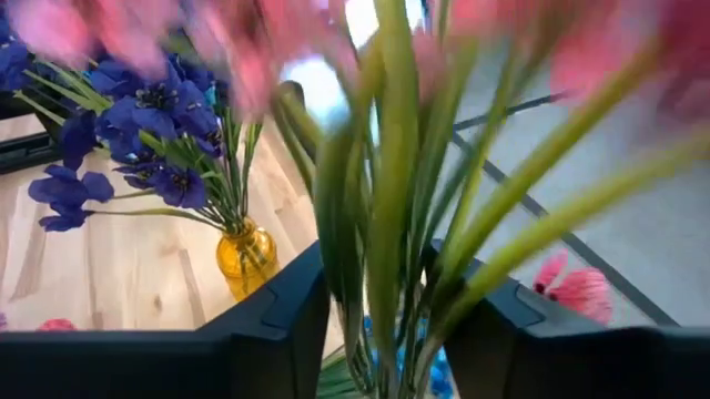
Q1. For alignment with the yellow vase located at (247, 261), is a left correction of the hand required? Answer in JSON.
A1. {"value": true}

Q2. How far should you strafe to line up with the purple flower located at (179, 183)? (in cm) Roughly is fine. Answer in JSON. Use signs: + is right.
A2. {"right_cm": -11}

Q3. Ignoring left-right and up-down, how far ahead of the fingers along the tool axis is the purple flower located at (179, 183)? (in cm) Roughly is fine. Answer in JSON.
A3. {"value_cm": 9}

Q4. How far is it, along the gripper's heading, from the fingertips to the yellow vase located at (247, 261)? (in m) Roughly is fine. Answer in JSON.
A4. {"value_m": 0.23}

